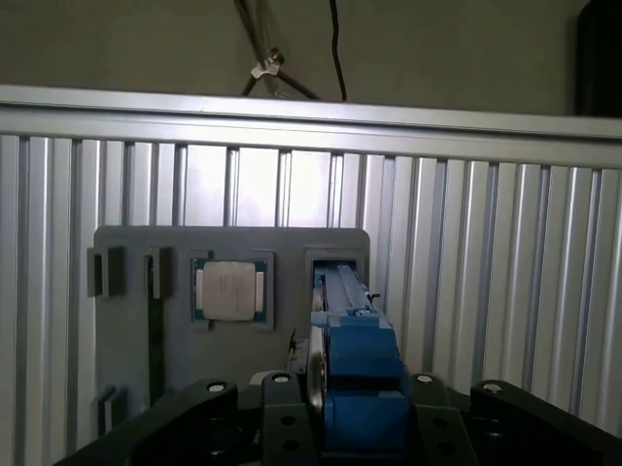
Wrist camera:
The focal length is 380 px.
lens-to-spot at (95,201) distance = 29 centimeters
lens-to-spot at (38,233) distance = 29 centimeters
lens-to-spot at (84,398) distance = 30 centimeters
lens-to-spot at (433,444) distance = 8 centimeters
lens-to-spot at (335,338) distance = 11 centimeters
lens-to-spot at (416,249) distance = 29 centimeters
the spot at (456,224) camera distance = 29 centimeters
